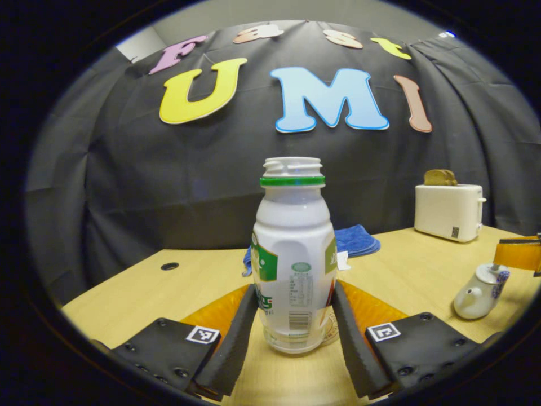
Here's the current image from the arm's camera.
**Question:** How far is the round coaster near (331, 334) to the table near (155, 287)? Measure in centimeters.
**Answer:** 38.0 cm

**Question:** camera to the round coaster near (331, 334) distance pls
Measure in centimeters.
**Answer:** 14.1 cm

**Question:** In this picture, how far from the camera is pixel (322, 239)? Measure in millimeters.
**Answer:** 92 mm

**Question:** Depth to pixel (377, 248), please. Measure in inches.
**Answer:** 14.9 in

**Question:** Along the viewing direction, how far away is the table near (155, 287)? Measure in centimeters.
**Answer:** 31.1 cm

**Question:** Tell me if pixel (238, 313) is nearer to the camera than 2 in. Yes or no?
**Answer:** No

